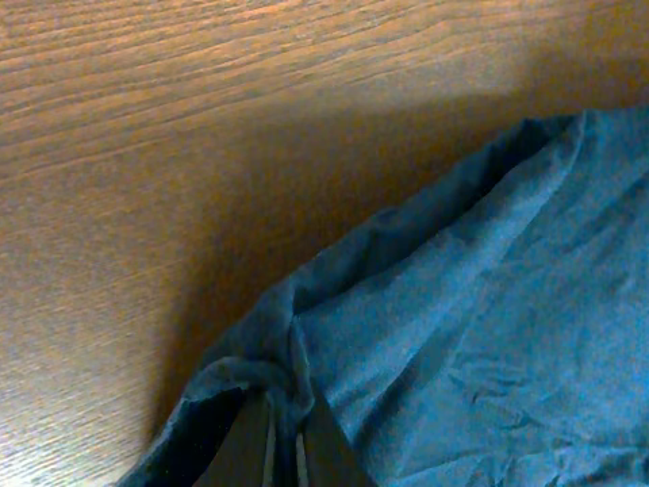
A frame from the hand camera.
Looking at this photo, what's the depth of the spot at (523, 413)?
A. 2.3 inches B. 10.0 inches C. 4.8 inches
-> B
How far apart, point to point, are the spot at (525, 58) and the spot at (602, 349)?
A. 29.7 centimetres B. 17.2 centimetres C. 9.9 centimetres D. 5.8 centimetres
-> B
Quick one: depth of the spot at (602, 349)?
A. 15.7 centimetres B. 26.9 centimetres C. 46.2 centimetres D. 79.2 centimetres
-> B
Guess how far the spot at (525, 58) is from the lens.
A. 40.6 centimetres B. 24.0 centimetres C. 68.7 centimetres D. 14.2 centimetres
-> B
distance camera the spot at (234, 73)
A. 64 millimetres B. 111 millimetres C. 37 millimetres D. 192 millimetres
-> D
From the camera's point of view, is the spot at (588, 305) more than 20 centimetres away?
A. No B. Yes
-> B
